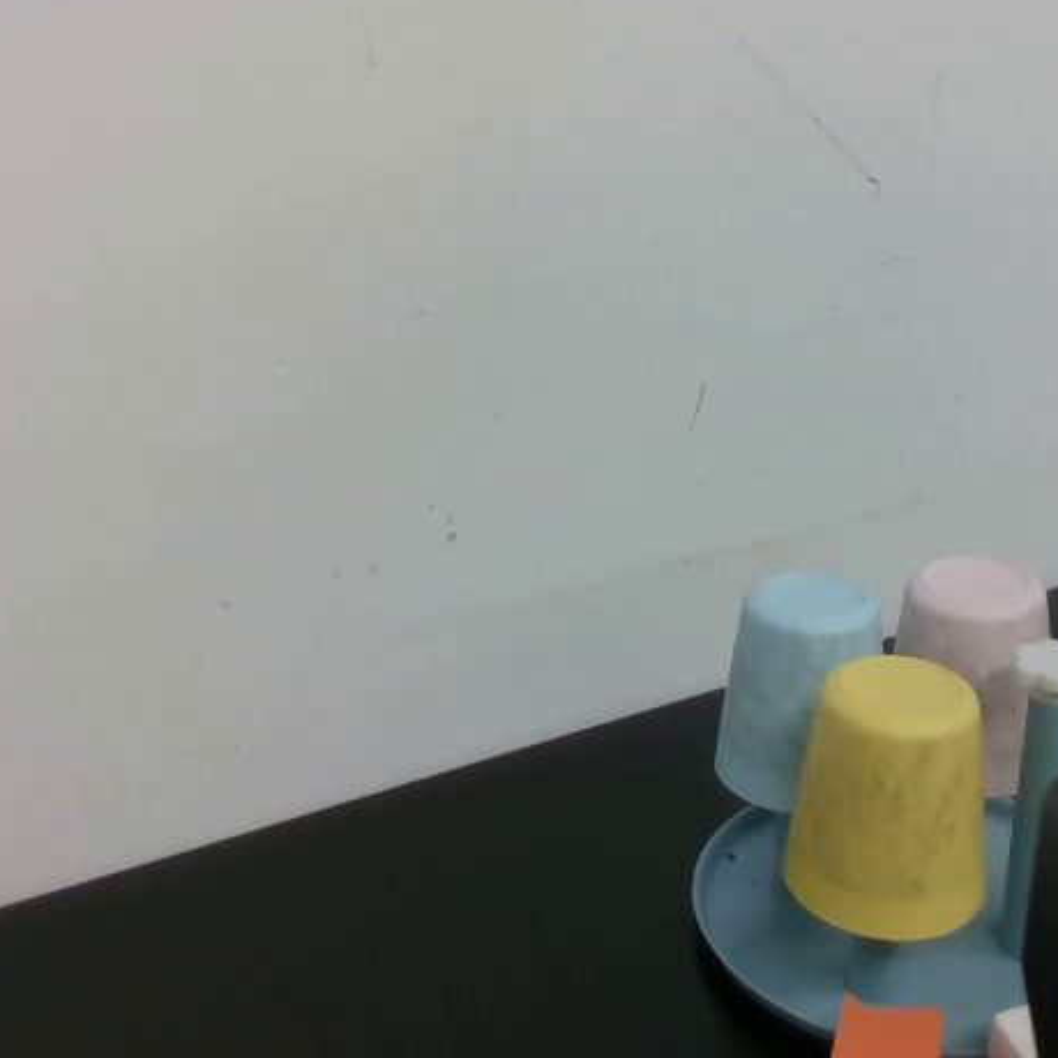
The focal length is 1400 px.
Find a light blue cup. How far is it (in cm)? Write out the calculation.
Location: (805, 625)
Edges: (724, 782), (838, 579)
Span in the image = sqrt((838 - 724)^2 + (782 - 579)^2) = 233 px
Physical span ≈ 10.2 cm
Distance from the camera = focal length * physical span / span in the image = 1400 * 10.2 / 233 = 61.3 cm
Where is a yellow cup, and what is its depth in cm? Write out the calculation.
Location: (883, 856)
Edges: (885, 658), (885, 939)
Span in the image = 939 - 658 = 281 px
Physical span ≈ 9.3 cm
Distance from the camera = focal length * physical span / span in the image = 1400 * 9.3 / 281 = 46.3 cm
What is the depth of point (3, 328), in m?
0.556
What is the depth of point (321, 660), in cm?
67.7
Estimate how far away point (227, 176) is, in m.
0.578
